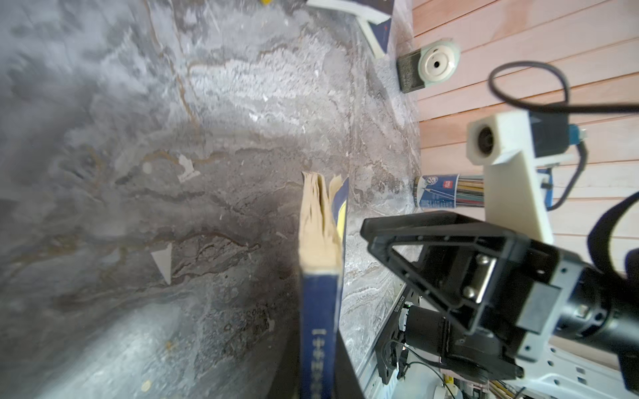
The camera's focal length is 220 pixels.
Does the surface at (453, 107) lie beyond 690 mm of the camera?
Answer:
no
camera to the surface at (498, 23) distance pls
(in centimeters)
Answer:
approximately 44.1 cm
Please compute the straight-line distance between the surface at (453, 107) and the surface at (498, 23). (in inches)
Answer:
approximately 6.0 in
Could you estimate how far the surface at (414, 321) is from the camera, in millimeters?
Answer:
approximately 364 mm
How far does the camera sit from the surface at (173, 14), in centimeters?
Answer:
approximately 11.9 cm
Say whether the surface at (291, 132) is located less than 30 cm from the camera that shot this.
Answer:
yes
